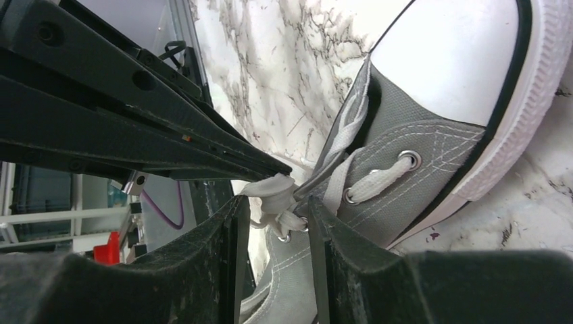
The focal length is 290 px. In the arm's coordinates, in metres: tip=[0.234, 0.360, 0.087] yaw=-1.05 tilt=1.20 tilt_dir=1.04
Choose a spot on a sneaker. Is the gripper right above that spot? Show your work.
Sneaker: at (446, 104)
Spot straight below the gripper: (282, 200)
Offset right in the picture: about 0.073 m
Offset up in the picture: about 0.039 m
Picture right, in the arm's axes = (cos(yaw), sin(yaw)) = (cos(-1.05), sin(-1.05)) = (0.498, -0.867)
Picture up, in the arm's axes = (-sin(yaw), cos(yaw)) = (0.867, 0.498)
Move = offset right * picture right + offset up * picture up = 0.073 * (0.498, -0.867) + 0.039 * (0.867, 0.498) = (0.070, -0.044) m
Target = tip + move = (0.234, 0.360) + (0.070, -0.044) = (0.304, 0.316) m
Distance to move = sqrt(0.070^2 + (-0.044)^2) = 0.083 m
Lined up (within 0.02 m)? 0.083 >= 0.02, so no
